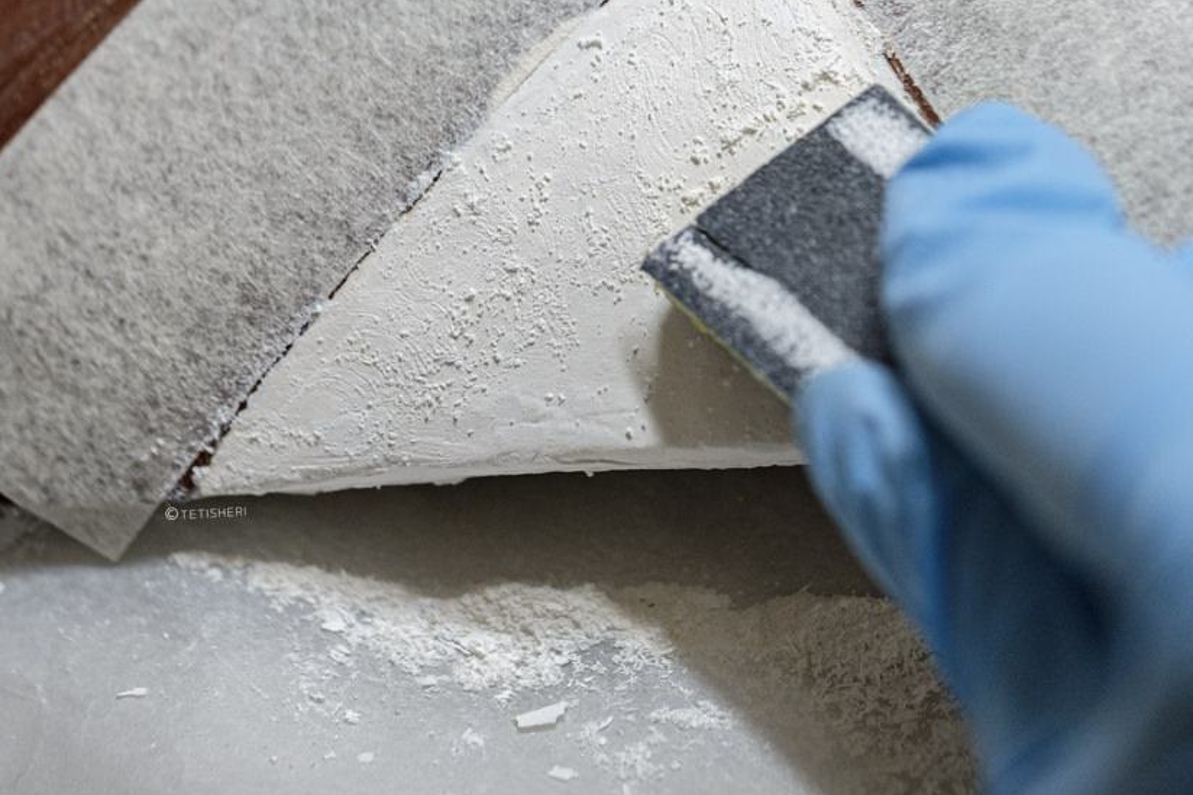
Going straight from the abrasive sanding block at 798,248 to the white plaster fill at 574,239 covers 2 cm.
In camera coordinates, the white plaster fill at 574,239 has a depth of 11 cm.
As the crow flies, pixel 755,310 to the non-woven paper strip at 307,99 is 4 cm.
